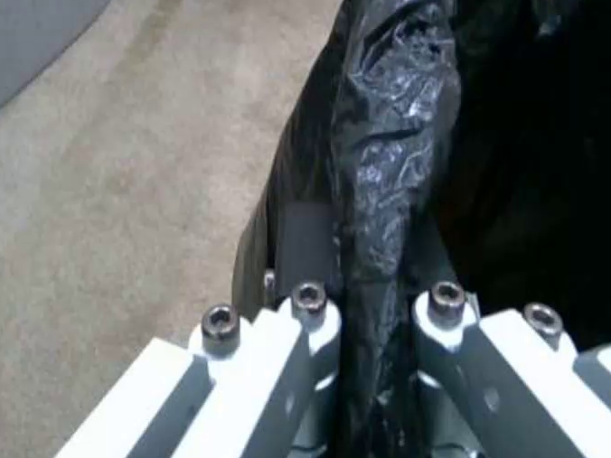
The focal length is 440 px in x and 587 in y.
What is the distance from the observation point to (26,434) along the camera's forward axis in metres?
0.41

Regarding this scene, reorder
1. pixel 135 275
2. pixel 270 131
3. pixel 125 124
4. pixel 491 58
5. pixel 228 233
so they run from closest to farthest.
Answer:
pixel 491 58, pixel 135 275, pixel 228 233, pixel 125 124, pixel 270 131

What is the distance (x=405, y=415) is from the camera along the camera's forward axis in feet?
0.30

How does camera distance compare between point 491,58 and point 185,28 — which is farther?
point 185,28

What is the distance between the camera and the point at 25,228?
1.729 feet

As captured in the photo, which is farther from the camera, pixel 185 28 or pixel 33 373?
pixel 185 28

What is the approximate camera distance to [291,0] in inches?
41.29

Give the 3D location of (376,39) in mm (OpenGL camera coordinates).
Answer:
(20, 39, -118)

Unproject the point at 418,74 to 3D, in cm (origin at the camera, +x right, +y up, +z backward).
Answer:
(2.9, 3.0, -11.2)

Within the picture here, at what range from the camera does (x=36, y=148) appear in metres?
0.60

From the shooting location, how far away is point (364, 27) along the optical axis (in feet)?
0.40

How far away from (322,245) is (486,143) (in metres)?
0.13

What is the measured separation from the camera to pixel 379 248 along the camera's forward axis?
0.10 meters

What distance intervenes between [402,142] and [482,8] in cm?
8.4

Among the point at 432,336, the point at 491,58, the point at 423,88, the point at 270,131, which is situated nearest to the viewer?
the point at 432,336

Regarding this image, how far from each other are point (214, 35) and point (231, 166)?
1.005ft

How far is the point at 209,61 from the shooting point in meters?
0.82

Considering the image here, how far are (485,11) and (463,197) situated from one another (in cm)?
7.8

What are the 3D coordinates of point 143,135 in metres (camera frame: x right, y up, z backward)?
(-0.243, 0.106, -0.663)

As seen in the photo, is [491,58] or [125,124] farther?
[125,124]

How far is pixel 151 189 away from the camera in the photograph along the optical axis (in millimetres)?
609

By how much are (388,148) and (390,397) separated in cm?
4.3

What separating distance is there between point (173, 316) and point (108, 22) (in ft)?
1.70
